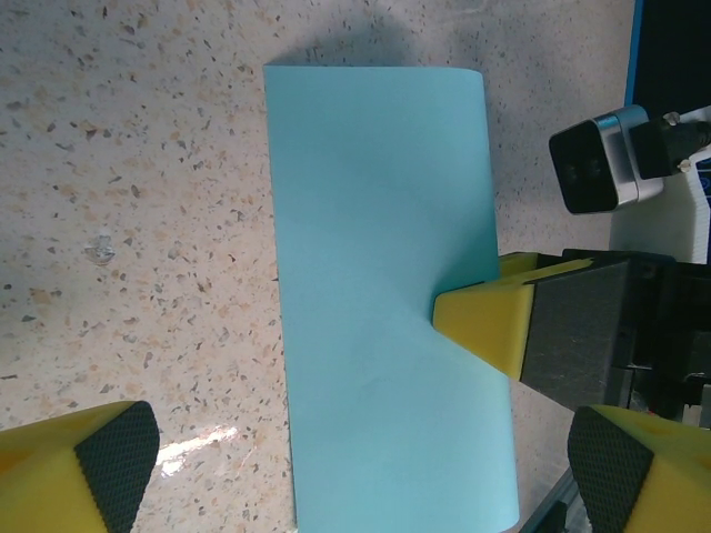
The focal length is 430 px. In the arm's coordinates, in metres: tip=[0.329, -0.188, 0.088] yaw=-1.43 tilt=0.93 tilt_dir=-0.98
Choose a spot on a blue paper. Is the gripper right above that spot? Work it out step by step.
Blue paper: pixel (403, 435)
Going straight down, the gripper lands at: (182, 351)
Error right in the image ≈ 0.075 m
Error up in the image ≈ -0.047 m
Image right, in the arm's axes = (cos(yaw), sin(yaw)) = (cos(-1.43), sin(-1.43)) = (0.140, -0.990)
Image up, in the arm's axes = (-sin(yaw), cos(yaw)) = (0.990, 0.140)
Move = error right * image right + error up * image up = 0.075 * (0.140, -0.990) + (-0.047) * (0.990, 0.140) = (-0.036, -0.081) m
New position = tip + move = (0.329, -0.188) + (-0.036, -0.081) = (0.293, -0.269) m
Distance to move = sqrt((-0.036)^2 + (-0.081)^2) = 0.089 m
Lined up (within 0.02 m)? 0.089 >= 0.02, so no
